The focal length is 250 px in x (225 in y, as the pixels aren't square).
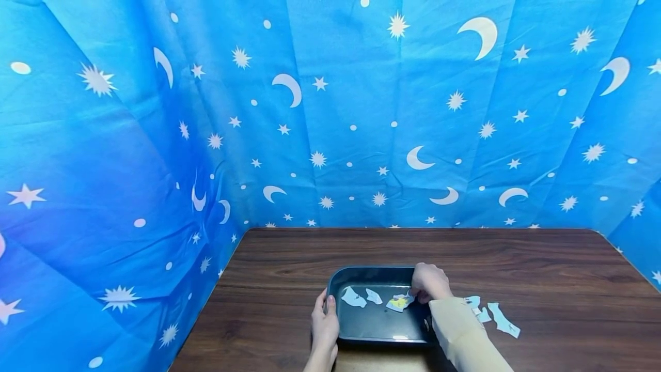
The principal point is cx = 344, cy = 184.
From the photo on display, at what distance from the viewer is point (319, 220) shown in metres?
0.760

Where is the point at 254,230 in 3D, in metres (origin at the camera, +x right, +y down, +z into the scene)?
(-0.278, 0.157, 0.785)

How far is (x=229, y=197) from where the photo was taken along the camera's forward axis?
0.686 metres

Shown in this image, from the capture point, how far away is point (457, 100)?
507 mm

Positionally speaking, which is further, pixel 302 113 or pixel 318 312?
pixel 302 113

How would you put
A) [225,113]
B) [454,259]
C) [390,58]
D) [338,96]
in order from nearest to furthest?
[390,58], [338,96], [225,113], [454,259]

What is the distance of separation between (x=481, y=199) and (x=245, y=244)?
670 mm

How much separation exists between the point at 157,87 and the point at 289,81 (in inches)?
8.94

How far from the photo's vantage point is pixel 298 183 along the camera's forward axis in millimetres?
681

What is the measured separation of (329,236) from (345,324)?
10.66 inches

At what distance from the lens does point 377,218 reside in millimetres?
738

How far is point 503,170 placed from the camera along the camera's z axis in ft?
1.964

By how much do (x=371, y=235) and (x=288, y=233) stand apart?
251mm

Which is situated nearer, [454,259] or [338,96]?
[338,96]

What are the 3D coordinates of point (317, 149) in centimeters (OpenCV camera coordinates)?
(-6.5, -9.5, 60.7)

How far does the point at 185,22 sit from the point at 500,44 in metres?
0.566

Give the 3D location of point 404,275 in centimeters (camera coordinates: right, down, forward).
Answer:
(14.1, 23.6, 59.8)

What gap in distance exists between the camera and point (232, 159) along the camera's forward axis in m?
0.646

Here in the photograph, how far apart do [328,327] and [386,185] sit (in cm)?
37.1

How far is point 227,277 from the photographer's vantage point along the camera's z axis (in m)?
0.656

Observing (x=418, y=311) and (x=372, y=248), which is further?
(x=372, y=248)

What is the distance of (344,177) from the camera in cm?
65.2

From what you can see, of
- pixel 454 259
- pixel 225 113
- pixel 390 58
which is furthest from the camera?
pixel 454 259
